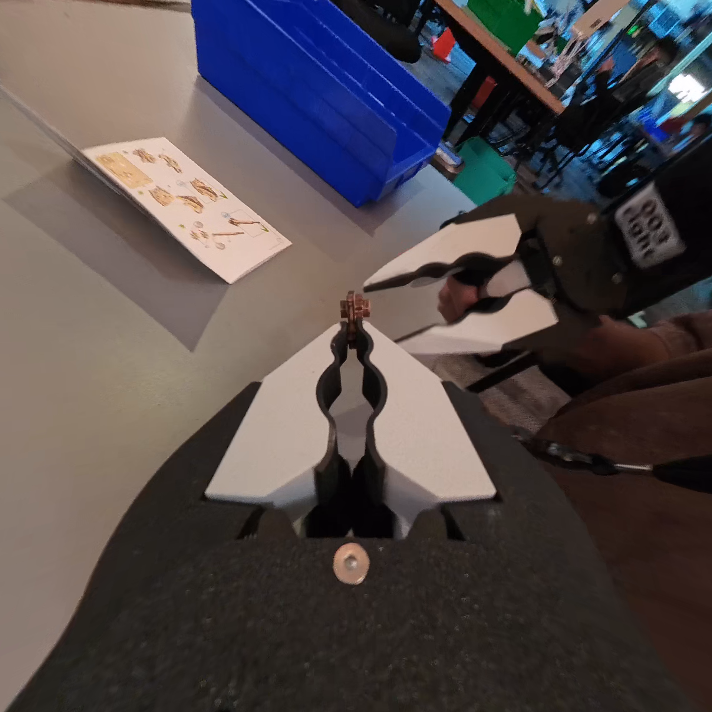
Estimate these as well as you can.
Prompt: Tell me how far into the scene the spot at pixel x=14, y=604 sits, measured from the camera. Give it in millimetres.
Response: around 133 millimetres

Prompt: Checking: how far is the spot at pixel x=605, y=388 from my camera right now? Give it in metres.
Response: around 0.301 metres

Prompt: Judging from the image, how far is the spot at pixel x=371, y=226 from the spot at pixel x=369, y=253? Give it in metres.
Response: around 0.055 metres

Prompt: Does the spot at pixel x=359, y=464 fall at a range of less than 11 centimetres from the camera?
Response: nope

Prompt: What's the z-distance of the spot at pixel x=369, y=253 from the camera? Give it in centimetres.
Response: around 36.3 centimetres

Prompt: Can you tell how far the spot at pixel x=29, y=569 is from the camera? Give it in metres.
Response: around 0.139 metres

